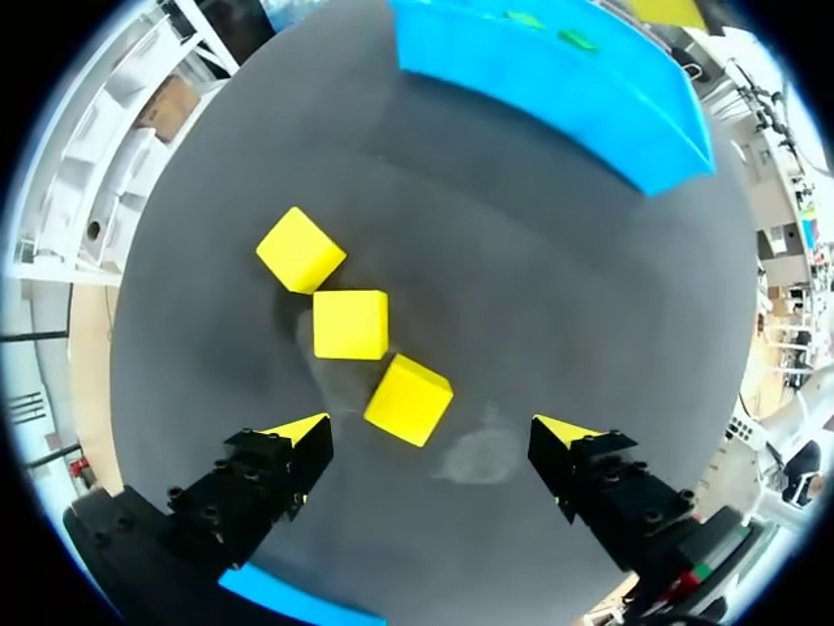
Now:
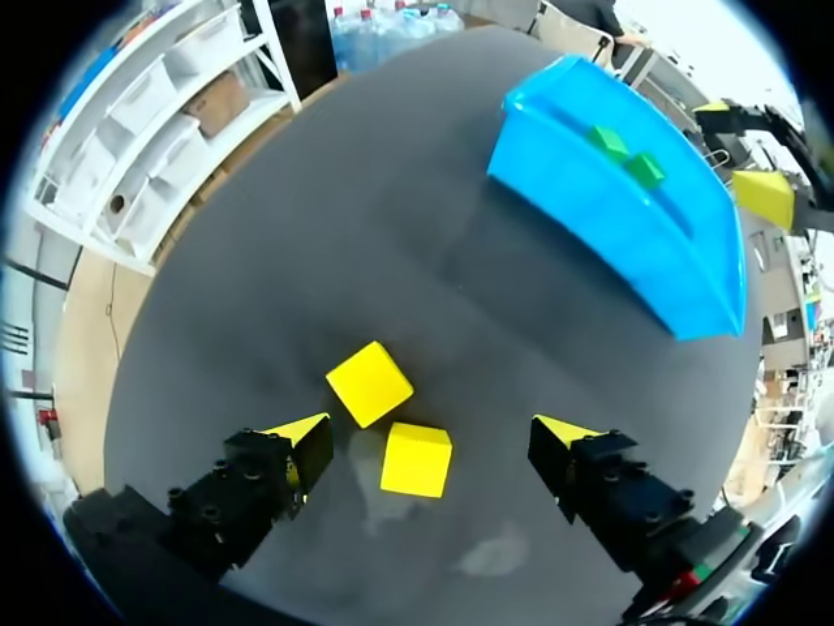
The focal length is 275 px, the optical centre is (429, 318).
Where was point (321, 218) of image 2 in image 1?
[253, 144]
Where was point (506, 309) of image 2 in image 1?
[432, 170]
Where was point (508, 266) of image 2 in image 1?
[430, 134]
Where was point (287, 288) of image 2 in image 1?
[228, 208]
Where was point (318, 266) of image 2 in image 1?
[253, 180]
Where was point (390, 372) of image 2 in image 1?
[305, 233]
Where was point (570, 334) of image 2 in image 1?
[511, 186]
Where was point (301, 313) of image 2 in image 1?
[241, 223]
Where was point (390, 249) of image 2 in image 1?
[313, 147]
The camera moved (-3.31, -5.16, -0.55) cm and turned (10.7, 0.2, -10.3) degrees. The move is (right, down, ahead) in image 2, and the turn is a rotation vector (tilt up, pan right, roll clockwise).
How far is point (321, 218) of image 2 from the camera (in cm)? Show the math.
Match in image 1: (253, 144)
Lens distortion: too large to triangulate
Estimated depth ≈ 16.5 cm
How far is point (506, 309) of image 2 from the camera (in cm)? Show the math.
Match in image 1: (432, 170)
Lens distortion: too large to triangulate
Estimated depth ≈ 16.4 cm
